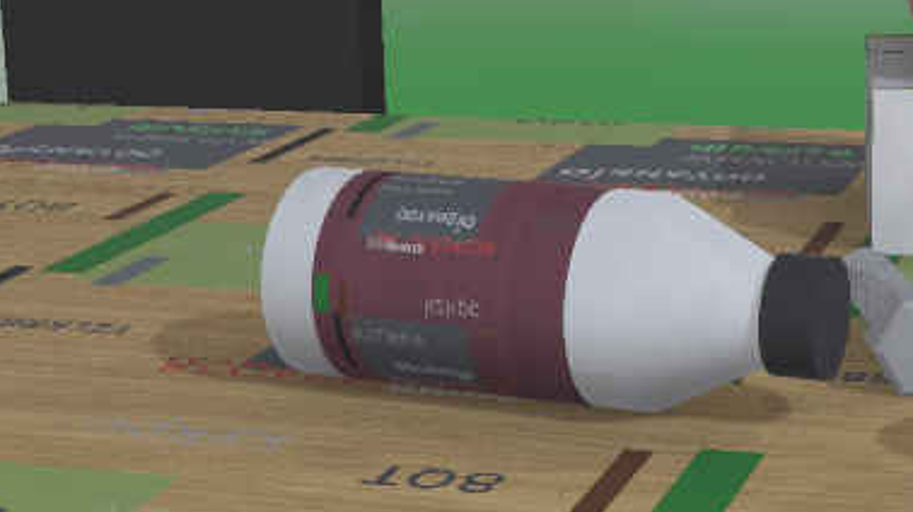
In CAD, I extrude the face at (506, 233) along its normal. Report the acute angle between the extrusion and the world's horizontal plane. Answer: 45 deg
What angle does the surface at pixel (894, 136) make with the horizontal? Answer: 90 deg
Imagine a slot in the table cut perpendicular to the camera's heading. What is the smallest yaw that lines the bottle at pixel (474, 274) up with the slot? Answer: 28 deg
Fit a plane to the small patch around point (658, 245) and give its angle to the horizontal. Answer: 47 deg
